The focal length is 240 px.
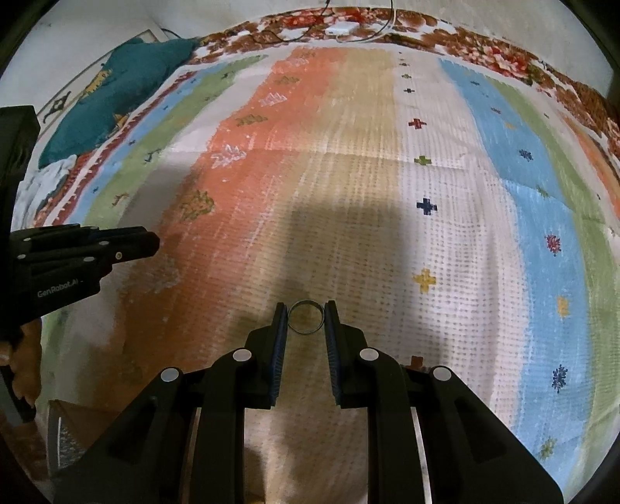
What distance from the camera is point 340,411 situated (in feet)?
0.354

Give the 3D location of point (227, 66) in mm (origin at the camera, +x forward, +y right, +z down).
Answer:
(416, -197, -452)

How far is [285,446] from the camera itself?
101 mm

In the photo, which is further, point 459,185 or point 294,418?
point 459,185

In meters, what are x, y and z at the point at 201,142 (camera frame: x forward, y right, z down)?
(0.247, -0.131, -0.136)

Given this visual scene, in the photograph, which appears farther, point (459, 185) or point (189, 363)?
point (459, 185)

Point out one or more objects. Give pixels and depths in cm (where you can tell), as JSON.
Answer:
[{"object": "striped blanket", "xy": [388, 175], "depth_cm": 18.1}, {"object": "plain metal ring", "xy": [306, 317]}]

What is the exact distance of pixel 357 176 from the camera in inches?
7.25

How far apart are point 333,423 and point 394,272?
3.85 inches

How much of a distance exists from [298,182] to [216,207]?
0.073 meters

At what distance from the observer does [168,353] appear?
0.134 metres

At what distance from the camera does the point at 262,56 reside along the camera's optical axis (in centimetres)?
40.2

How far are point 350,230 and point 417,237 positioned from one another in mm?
47

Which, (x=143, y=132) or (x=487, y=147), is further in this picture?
(x=143, y=132)

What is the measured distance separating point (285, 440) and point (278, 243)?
127 mm

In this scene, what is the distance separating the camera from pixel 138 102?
0.417 meters

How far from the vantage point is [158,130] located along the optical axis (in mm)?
304

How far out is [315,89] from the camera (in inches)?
10.88
